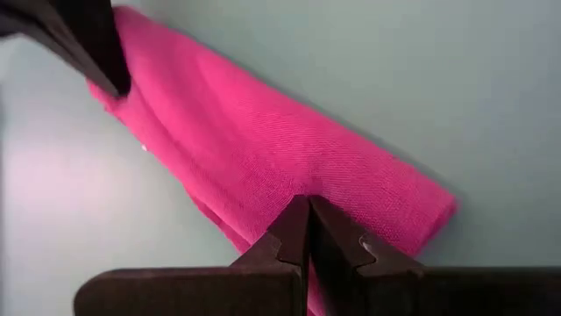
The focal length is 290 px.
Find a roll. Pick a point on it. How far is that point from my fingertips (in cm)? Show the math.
Where the fingertips would meet: at (309, 211), depth ≈ 11.0 cm
Roll: at (289, 190), depth ≈ 11.0 cm
Ahead = object depth − fingertip depth = 11.0 − 11.0 = 0.0 cm
Right of the fingertips ≈ -0.8 cm
Down from the fingertips ≈ -0.8 cm
Straight-line distance = √(ahead² + right² + down²) = √(0.0² + (-0.8)² + (-0.8)²) = 1.1 cm
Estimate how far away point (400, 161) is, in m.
0.095
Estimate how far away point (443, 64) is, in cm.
8.5
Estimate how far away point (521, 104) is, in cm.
7.5
